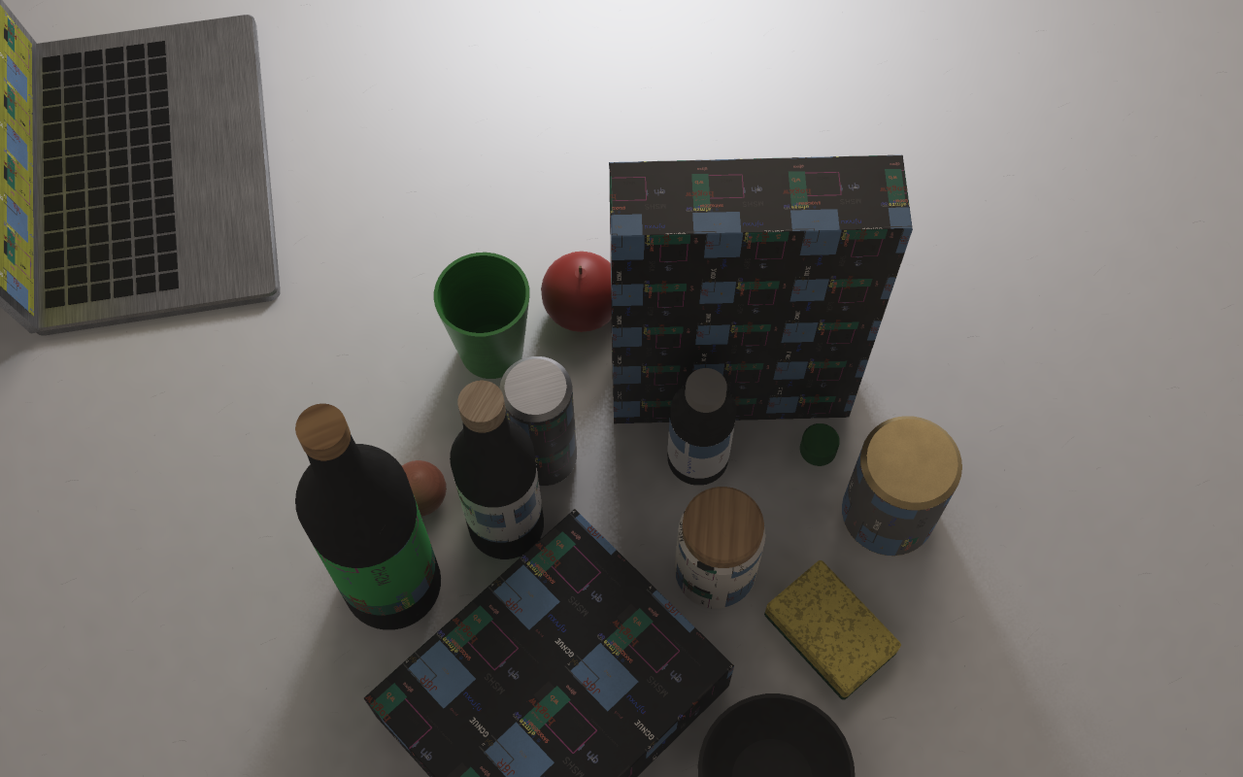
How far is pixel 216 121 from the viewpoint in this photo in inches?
51.95

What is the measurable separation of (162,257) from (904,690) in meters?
0.707

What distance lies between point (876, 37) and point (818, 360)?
0.412m

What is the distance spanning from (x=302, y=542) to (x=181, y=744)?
0.574 ft

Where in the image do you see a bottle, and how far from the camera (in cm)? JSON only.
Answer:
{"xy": [364, 523], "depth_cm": 95.2}

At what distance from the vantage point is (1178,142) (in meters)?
1.324

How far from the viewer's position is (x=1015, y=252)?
1.276 metres

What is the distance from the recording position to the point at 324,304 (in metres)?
1.254

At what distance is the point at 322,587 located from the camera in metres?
1.148

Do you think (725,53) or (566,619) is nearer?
(566,619)

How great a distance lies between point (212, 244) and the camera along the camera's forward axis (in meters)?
1.266

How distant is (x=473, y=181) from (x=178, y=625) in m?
0.455

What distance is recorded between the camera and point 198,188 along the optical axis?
50.76 inches

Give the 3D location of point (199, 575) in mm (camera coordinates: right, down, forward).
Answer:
(-329, 146, 1152)

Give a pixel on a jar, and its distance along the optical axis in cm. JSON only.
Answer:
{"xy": [719, 547], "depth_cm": 104.6}

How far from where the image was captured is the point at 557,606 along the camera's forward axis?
107.7cm

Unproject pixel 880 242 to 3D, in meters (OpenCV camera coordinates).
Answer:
(0.167, -0.095, 0.956)

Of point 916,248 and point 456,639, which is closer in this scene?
point 456,639

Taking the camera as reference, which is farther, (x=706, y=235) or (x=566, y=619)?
(x=566, y=619)
